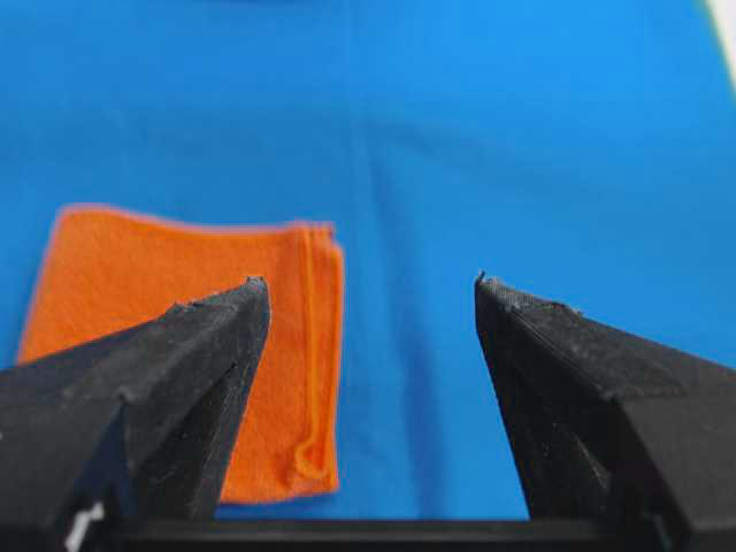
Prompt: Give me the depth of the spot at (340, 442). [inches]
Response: 13.5

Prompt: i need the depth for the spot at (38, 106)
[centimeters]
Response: 44.3

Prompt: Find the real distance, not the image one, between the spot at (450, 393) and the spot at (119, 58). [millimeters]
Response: 299

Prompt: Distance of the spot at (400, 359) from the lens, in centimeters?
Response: 36.7

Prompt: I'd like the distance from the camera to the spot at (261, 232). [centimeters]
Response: 39.3

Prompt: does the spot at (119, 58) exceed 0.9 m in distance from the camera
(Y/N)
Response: N.

